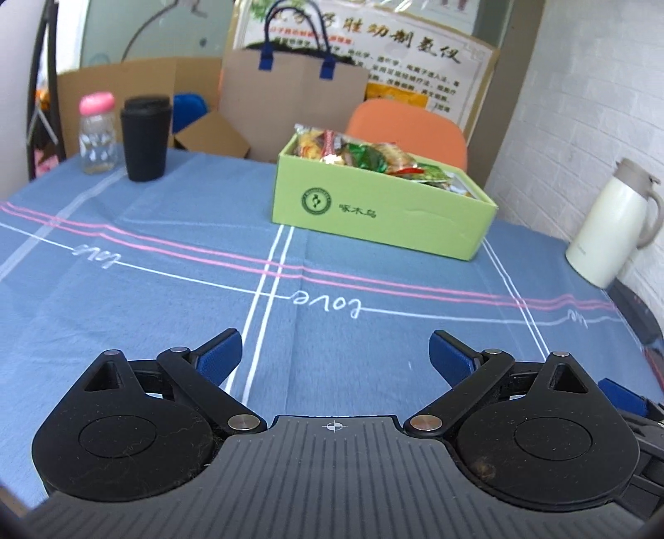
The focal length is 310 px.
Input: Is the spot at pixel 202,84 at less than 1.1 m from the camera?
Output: yes
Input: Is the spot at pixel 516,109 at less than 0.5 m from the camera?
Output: no
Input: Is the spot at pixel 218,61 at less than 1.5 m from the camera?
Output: yes
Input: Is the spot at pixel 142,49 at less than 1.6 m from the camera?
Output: yes
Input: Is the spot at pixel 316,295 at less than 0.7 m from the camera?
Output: yes
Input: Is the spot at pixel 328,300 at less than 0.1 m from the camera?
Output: no
